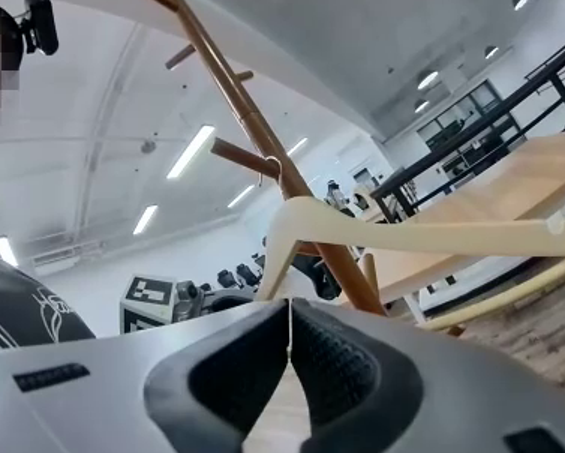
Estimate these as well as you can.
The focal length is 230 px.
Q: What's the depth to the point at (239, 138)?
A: 4.426 m
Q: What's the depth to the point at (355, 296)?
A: 0.274 m
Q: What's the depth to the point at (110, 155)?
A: 2.911 m
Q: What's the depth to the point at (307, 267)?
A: 2.230 m
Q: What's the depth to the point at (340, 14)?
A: 2.250 m
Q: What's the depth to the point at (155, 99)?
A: 2.517 m
